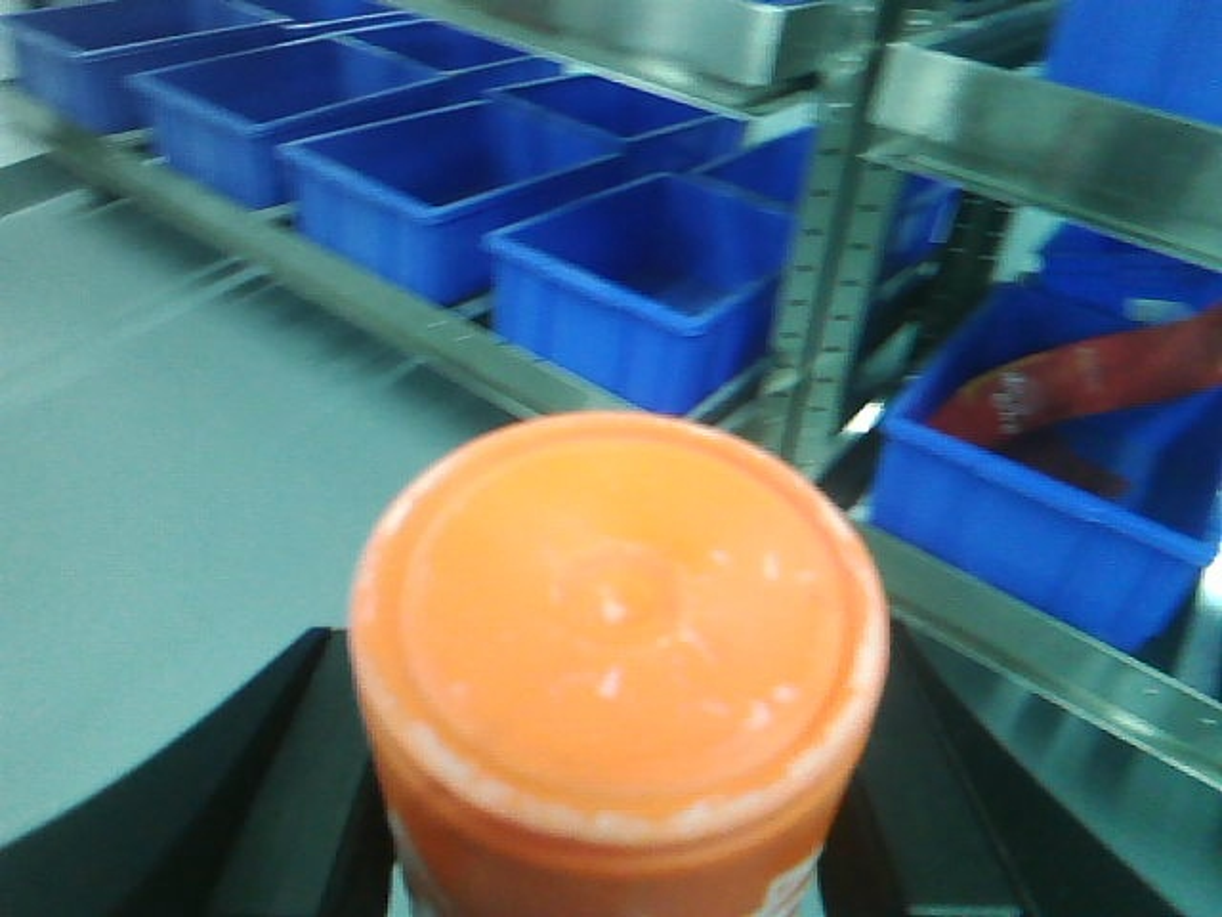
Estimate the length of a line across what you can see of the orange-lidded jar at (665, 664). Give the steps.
Physical size ~ 5.0 cm
Edges: (352, 664), (888, 664)
Size in the image = 888 - 352 = 536 px
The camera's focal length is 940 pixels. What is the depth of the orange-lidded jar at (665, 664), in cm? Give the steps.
Distance from the camera = focal length * physical size / size in the image = 940 * 5.0 / 536 = 8.8 cm
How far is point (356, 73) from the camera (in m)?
1.925
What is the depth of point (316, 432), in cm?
169.8
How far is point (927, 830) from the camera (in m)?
0.084
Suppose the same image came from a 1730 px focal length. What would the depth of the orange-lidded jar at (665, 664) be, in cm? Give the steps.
Distance from the camera = focal length * physical size / size in the image = 1730 * 5.0 / 536 = 16.1 cm
